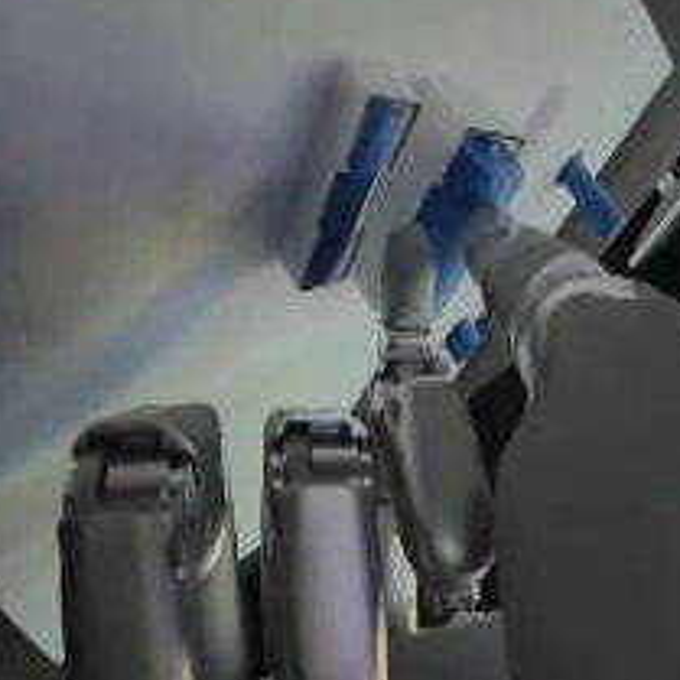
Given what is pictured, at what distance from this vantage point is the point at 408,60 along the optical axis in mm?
113

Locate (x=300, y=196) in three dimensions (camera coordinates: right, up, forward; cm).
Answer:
(-1.2, 3.3, 12.7)

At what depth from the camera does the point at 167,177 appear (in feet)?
0.316

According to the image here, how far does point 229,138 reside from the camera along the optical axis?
100mm

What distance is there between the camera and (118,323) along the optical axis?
0.374 feet

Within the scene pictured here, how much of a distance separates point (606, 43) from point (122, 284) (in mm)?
205

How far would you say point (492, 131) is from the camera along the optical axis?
0.405 ft

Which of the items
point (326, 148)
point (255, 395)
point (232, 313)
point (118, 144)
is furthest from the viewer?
point (255, 395)

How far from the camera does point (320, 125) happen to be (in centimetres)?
11.3

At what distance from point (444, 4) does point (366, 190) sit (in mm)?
46

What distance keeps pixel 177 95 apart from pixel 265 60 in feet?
0.065

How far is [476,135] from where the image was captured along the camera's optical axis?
0.393 feet

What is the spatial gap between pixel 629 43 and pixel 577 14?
7.1 cm

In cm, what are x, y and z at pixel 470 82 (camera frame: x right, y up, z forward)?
(4.0, 6.9, 13.3)

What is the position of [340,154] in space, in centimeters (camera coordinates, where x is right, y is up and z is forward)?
(-0.1, 3.7, 10.8)

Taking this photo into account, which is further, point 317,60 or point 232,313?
point 232,313

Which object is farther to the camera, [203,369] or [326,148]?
[203,369]

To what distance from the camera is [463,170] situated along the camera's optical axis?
0.121 metres

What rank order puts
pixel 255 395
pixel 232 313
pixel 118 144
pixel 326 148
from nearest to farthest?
pixel 118 144 → pixel 326 148 → pixel 232 313 → pixel 255 395

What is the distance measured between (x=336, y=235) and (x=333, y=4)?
0.171 feet

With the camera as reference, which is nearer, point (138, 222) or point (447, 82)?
point (138, 222)

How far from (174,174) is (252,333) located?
0.066 m

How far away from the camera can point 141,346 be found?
12.5cm
